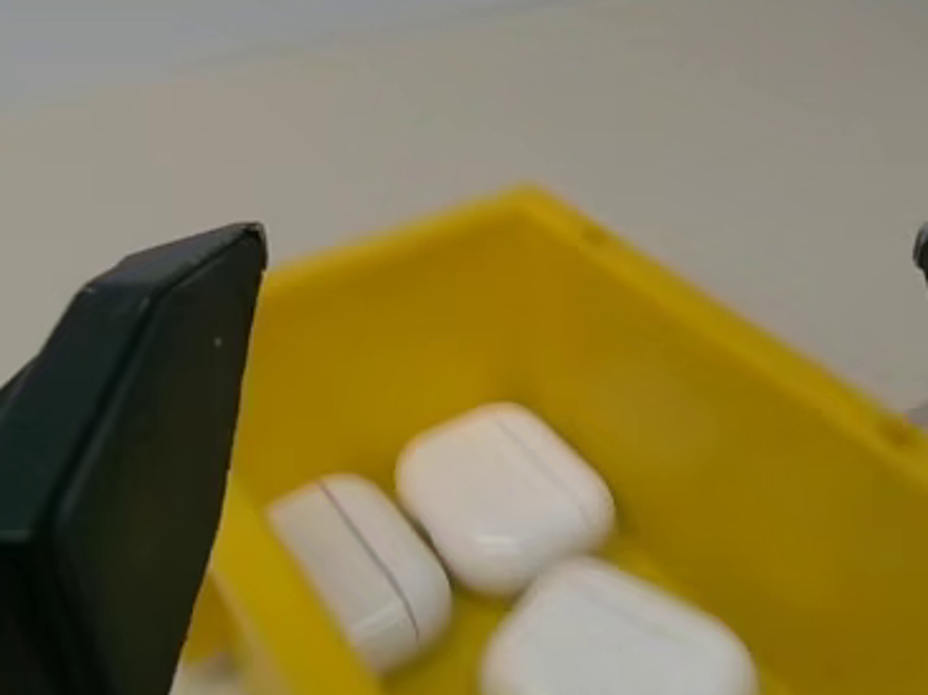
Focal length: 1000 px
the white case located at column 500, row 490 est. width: 4.0 centimetres
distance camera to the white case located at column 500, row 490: 23.6 centimetres
